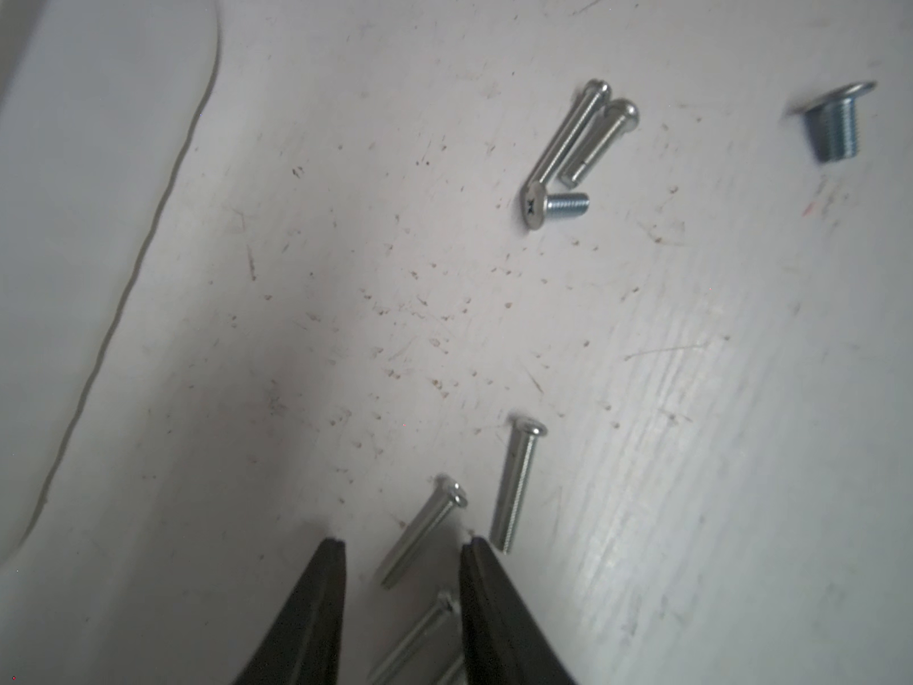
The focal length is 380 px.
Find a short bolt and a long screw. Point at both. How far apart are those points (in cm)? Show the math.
Short bolt: at (835, 124), depth: about 9.8 cm
Long screw: at (421, 530), depth: about 10.7 cm
Offset in the image plane: about 14.6 cm
Depth offset = 10.7 - 9.8 = 0.9 cm
Total distance = sqrt(offset in the image plane^2 + depth offset^2) = sqrt(14.6^2 + 0.9^2) = 14.6 cm
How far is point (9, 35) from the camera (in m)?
0.07
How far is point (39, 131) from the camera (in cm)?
8.7
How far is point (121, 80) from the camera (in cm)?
10.1
